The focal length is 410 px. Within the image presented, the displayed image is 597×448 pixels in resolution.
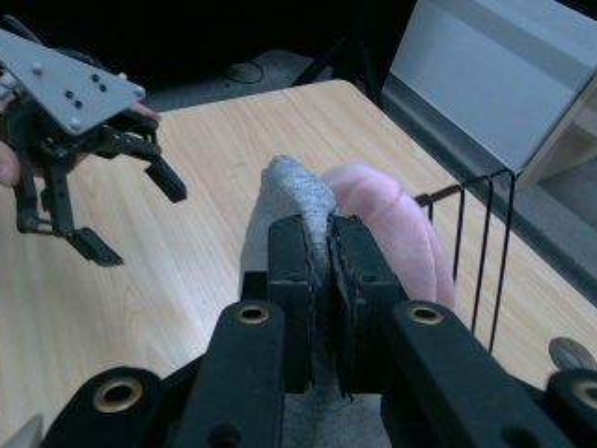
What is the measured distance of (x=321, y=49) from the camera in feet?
6.03

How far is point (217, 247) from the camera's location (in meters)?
0.46

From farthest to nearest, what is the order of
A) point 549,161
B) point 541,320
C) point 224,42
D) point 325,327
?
point 224,42 > point 549,161 > point 541,320 > point 325,327

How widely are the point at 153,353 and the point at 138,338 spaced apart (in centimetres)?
2.1

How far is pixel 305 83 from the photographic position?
5.243 ft

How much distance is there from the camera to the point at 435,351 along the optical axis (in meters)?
0.06

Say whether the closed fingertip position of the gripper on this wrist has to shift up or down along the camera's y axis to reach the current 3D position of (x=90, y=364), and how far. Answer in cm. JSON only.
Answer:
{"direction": "down", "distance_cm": 11.9}

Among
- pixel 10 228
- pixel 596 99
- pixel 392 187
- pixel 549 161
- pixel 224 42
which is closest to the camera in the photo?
pixel 392 187

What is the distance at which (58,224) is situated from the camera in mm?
270

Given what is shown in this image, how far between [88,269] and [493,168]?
1.52 m

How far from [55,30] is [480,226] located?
1362 millimetres

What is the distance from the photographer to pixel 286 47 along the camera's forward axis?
1830 mm

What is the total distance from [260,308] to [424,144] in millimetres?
1713

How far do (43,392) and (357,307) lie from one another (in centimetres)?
36.2

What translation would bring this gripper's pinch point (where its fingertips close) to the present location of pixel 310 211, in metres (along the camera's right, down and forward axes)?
(-0.001, -0.010, 0.003)

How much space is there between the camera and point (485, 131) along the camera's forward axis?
156.8cm

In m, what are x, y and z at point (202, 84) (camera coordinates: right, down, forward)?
(-0.406, -0.585, 1.686)

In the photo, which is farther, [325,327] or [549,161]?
[549,161]

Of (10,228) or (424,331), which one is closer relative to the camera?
(424,331)

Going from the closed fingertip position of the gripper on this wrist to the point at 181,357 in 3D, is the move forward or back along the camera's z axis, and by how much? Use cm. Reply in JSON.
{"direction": "forward", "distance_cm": 25.7}

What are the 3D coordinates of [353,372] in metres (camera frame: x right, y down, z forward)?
(0.011, 0.029, 0.081)

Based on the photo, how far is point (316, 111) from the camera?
66.7 centimetres

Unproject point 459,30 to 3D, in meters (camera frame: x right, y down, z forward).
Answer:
(0.597, -0.718, 1.524)

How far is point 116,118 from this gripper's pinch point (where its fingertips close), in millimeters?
256

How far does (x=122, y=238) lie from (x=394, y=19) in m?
1.41

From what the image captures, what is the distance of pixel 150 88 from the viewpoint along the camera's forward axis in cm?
161.3

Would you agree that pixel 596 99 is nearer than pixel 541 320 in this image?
No
